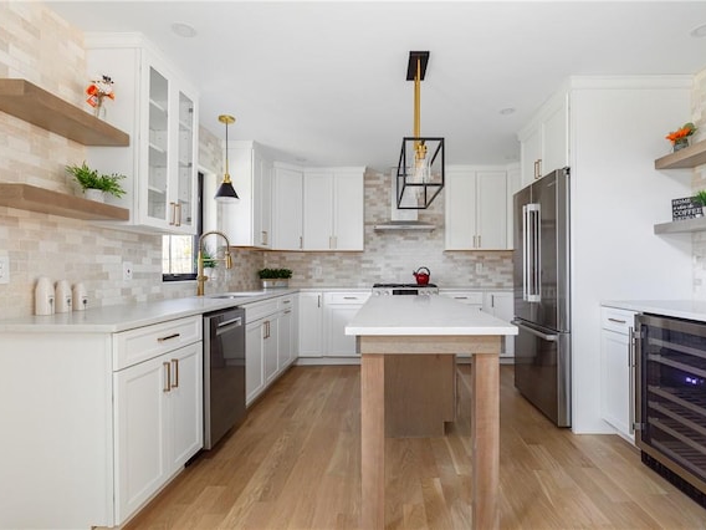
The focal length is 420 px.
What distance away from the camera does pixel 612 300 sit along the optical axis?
287cm

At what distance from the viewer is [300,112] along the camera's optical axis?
357 cm

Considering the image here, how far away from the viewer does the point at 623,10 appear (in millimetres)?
2126

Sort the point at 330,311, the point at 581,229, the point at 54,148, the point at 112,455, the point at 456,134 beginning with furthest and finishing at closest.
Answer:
the point at 330,311 → the point at 456,134 → the point at 581,229 → the point at 54,148 → the point at 112,455

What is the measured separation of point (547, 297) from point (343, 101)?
2.22 metres

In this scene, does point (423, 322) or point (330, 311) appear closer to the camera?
point (423, 322)

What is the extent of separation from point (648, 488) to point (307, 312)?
3.66 metres

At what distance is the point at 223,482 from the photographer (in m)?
2.26

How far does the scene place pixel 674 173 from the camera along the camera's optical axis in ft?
9.38

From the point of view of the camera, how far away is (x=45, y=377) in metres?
1.73

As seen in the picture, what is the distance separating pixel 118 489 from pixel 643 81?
391 cm

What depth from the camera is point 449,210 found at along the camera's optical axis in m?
5.39

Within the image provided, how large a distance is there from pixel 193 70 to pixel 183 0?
726mm

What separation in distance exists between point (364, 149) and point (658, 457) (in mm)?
3669

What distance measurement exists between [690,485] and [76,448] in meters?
2.88

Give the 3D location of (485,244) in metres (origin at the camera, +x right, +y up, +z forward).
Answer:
(1.71, 0.26, 5.32)

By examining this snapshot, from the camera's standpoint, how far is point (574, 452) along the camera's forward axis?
2593 mm

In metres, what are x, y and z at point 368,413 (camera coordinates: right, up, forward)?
(0.07, -0.64, 1.79)

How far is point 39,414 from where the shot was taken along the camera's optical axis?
1733 mm

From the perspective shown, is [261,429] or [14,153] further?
[261,429]

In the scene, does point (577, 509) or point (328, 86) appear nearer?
point (577, 509)

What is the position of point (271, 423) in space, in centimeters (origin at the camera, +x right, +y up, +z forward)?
(-61, -119, 314)

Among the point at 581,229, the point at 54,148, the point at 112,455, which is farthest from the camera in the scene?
the point at 581,229
